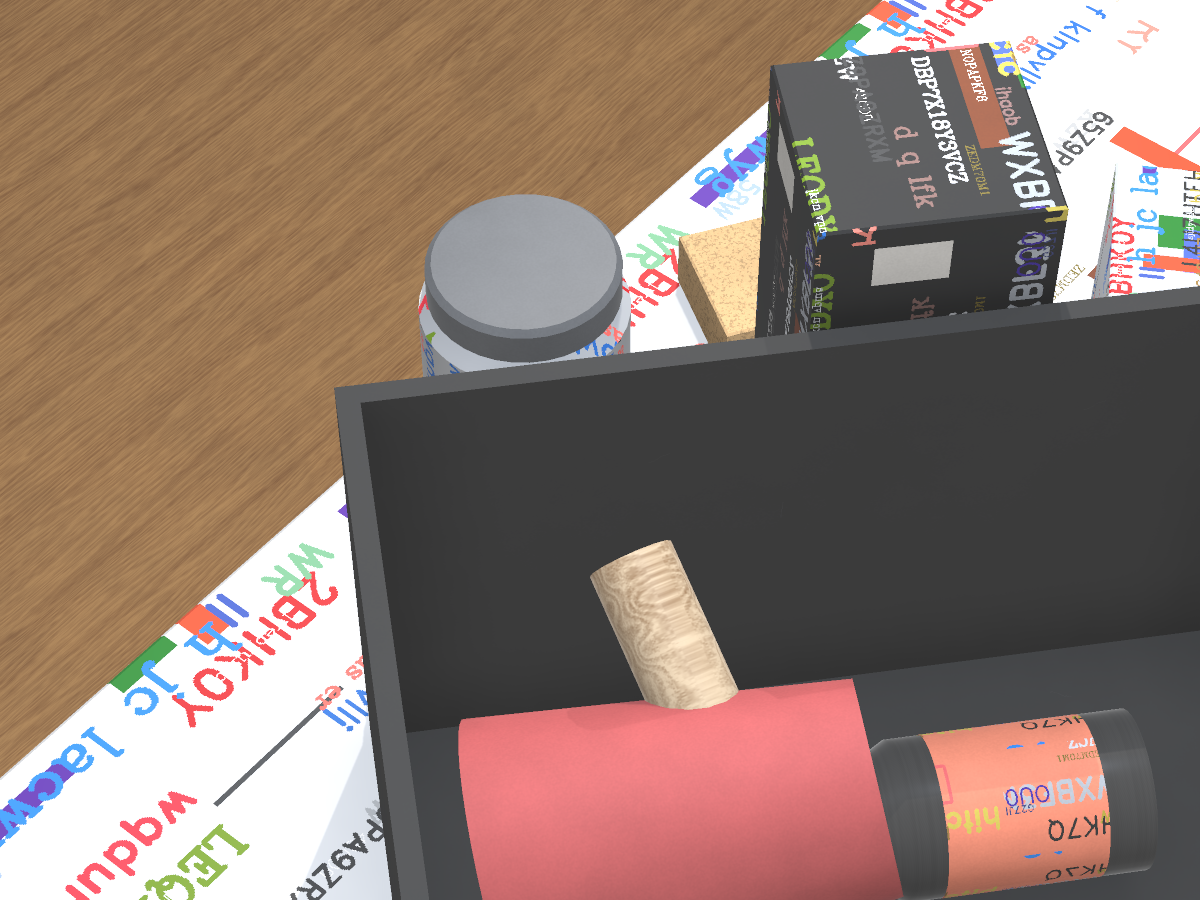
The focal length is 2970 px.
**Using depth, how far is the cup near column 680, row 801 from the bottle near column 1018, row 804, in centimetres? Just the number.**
15.1

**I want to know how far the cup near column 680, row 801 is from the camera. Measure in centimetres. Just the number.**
79.6

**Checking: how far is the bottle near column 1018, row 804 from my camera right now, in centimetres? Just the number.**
90.3

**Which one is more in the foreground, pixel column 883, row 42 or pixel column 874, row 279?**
pixel column 874, row 279

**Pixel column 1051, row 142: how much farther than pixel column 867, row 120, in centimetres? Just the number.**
28.3

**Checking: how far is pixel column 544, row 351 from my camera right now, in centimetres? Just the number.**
90.6

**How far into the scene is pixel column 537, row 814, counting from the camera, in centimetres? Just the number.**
79.5

